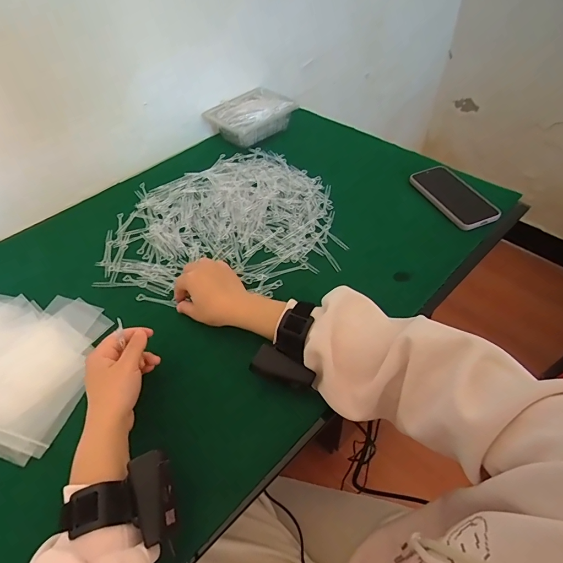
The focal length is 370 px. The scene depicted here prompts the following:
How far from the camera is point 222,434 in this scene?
0.496 meters

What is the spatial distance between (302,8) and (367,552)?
1.276 meters

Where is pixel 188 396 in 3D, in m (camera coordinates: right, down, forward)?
(-0.127, 0.157, 0.500)

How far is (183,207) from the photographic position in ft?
2.171

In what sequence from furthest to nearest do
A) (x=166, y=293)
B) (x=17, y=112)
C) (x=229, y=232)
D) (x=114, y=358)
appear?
(x=17, y=112) → (x=229, y=232) → (x=166, y=293) → (x=114, y=358)

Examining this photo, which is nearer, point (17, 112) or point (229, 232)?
point (229, 232)

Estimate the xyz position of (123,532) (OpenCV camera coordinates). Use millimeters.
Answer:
(-133, 211, 309)

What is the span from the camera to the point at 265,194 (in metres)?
0.666

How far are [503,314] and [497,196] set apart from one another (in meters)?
0.911

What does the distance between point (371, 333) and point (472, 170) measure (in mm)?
1800

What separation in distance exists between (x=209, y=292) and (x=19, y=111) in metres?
0.575

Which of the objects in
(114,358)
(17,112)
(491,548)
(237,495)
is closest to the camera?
(491,548)

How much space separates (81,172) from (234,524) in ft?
2.220

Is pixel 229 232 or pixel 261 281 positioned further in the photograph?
pixel 229 232

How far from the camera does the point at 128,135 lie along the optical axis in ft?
2.422

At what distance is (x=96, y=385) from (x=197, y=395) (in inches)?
6.02

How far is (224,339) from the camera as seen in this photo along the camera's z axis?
0.507 m

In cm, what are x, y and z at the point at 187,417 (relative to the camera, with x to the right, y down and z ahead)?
(-12.7, 18.3, 49.5)

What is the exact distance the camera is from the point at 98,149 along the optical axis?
0.728 metres

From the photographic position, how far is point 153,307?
0.524m

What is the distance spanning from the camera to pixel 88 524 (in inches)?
11.87

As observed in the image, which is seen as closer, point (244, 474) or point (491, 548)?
point (491, 548)

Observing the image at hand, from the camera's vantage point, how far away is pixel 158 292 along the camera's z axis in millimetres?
542
